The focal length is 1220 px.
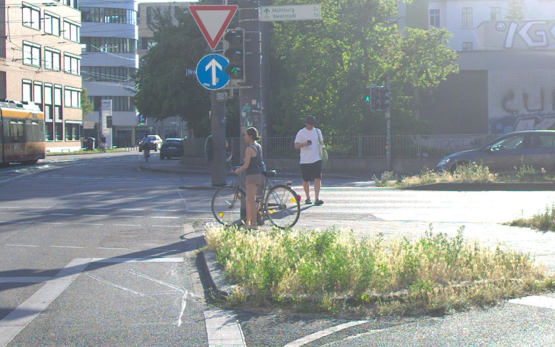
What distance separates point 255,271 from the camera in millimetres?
11347

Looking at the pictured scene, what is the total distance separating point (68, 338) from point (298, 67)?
130ft

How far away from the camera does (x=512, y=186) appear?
28.0m

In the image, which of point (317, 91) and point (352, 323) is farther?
point (317, 91)

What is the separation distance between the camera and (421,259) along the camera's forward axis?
11.6 metres

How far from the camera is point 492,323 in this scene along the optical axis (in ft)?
31.3

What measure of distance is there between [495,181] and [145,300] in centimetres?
1863

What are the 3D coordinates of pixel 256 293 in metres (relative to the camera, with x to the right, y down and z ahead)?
(-0.18, 1.03, 10.60)

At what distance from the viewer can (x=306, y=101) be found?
48207 mm

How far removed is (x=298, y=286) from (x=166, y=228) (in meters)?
8.82

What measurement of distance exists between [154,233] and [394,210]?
236 inches

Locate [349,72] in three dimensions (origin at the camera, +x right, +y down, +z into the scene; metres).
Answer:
(2.80, -3.90, 47.40)

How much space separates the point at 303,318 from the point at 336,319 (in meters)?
0.30

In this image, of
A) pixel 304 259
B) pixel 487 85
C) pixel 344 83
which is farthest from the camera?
pixel 487 85

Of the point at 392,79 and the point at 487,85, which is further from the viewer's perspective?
the point at 487,85

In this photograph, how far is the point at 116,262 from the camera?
46.7ft

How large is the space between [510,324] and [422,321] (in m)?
0.70

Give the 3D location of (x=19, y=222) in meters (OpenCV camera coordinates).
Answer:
(-4.27, 0.80, 20.28)

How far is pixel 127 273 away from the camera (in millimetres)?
13027

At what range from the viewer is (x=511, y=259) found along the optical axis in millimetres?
12687

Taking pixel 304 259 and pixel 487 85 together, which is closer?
pixel 304 259

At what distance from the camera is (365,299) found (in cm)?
1028

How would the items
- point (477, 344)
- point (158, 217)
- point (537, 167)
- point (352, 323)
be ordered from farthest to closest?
1. point (537, 167)
2. point (158, 217)
3. point (352, 323)
4. point (477, 344)
